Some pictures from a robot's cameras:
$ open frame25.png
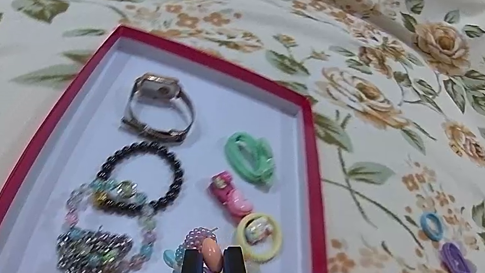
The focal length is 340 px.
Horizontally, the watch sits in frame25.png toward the left.
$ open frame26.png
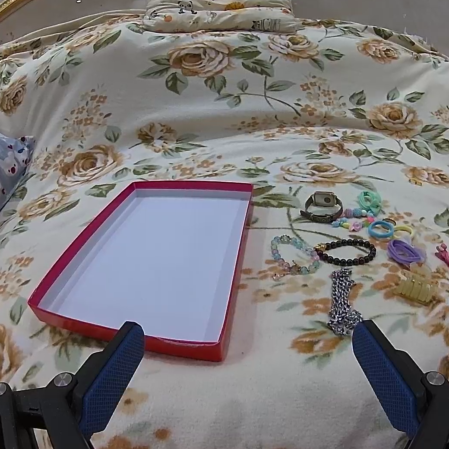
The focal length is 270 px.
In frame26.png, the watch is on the right.
